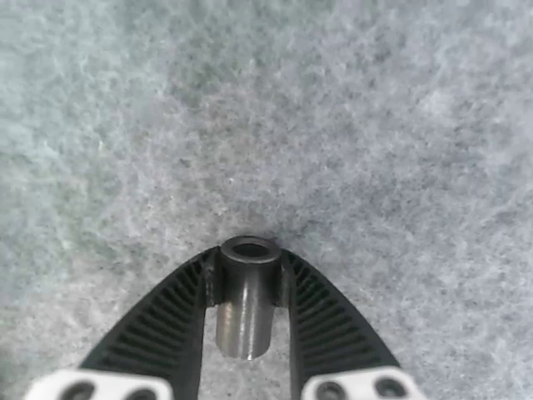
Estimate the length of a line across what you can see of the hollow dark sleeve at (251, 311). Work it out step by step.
Physical size ≈ 3.8 cm
Endpoints: (246, 236), (255, 358)
Size in the image = sqrt((255 - 246)^2 + (358 - 236)^2) = 122 px
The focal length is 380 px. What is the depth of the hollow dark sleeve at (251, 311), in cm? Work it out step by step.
Distance = focal length * physical size / size in the image = 380 * 3.8 / 122 = 11.8 cm
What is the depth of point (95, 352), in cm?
8.0
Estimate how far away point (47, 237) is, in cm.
13.0
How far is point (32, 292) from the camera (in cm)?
13.8
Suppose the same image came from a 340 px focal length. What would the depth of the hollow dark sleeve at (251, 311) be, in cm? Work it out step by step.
Distance = focal length * physical size / size in the image = 340 * 3.8 / 122 = 10.6 cm
